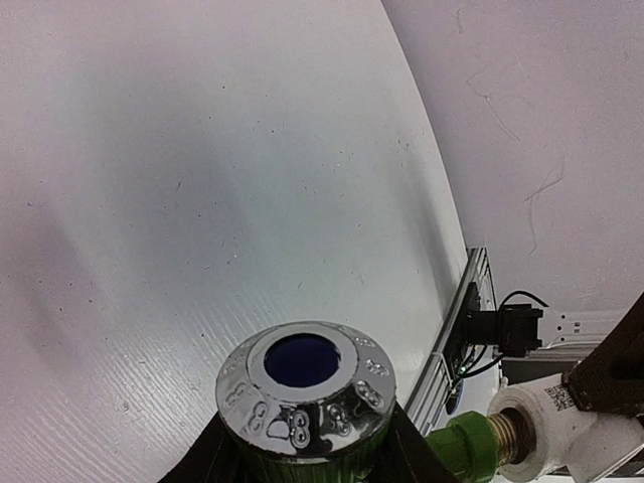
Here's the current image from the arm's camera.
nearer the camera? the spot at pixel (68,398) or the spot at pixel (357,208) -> The spot at pixel (68,398).
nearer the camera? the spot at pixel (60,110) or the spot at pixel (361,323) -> The spot at pixel (60,110).
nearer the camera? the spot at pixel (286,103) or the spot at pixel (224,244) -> The spot at pixel (224,244).
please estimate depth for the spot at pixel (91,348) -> Maybe 0.155 meters.
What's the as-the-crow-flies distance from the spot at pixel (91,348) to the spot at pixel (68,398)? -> Estimated: 0.033 meters.
